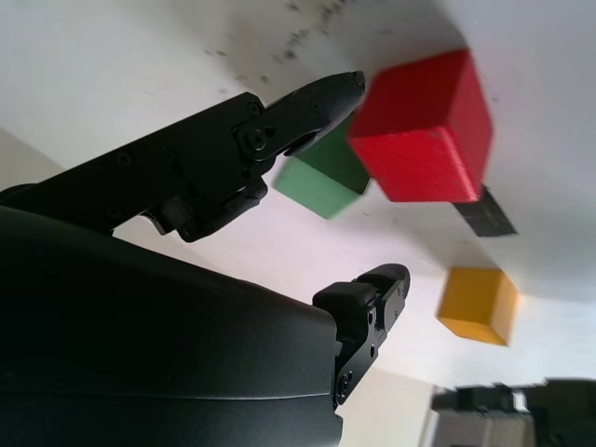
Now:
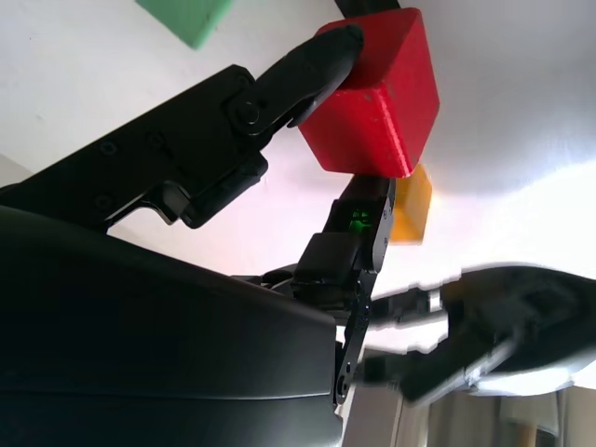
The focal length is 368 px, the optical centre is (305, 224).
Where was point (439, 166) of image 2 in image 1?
[524, 281]
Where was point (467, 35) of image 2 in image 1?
[546, 209]
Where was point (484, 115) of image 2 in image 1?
[567, 256]
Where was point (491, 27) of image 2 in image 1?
[568, 207]
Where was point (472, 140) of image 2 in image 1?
[556, 269]
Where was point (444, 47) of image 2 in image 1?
[526, 214]
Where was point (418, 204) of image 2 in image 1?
[504, 315]
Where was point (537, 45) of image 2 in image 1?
out of view
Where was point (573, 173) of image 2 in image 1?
out of view
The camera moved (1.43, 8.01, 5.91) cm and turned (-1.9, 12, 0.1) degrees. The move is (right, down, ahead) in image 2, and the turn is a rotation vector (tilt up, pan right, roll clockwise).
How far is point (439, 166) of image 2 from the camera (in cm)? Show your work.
Same point in image 1: (524, 281)
Lens distortion: small
Without the rotation = (524, 281) rotated by (1.9, -12, -0.1) degrees = (429, 264)
Disparity in y = 264 - 166 = 98 px
Pixels from centre = 264 - 224 = 40 px
Depth = (focal length · move down - pixels from centre · move ahead) / disparity = (368 · 8.01 - 40 · 5.91) / 98 = (2947.68 - 236.4) / 98 = 2711.28 / 98 = 27.7 cm
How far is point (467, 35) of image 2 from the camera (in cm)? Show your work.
Same point in image 1: (546, 209)
Lens distortion: small
Without the rotation = (546, 209) rotated by (1.9, -12, -0.1) degrees = (448, 199)
Disparity in y = 199 - 35 = 164 px
Pixels from centre = 199 - 224 = -25 px
Depth = (focal length · move down - pixels from centre · move ahead) / disparity = (368 · 8.01 - (-25) · 5.91) / 164 = (2947.68 - (-147.75)) / 164 = 3095.43 / 164 = 18.9 cm
